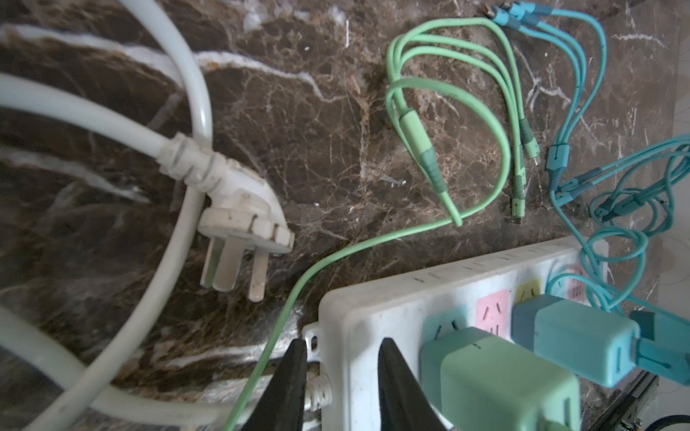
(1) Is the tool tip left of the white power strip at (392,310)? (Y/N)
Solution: Y
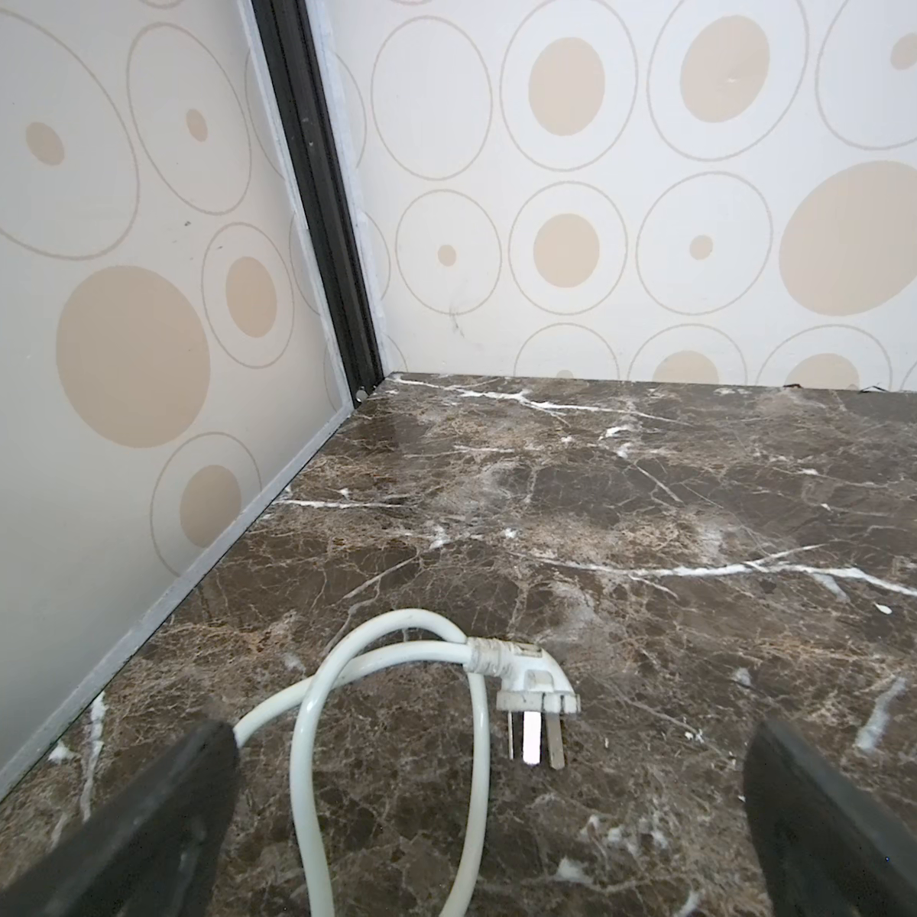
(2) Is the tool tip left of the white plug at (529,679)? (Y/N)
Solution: Y
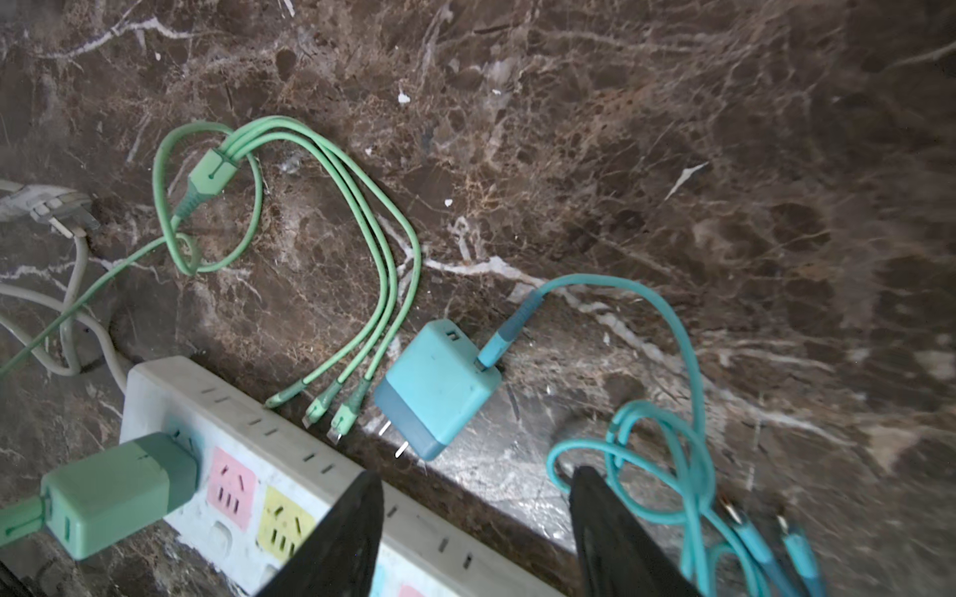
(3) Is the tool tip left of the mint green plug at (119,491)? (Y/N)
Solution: N
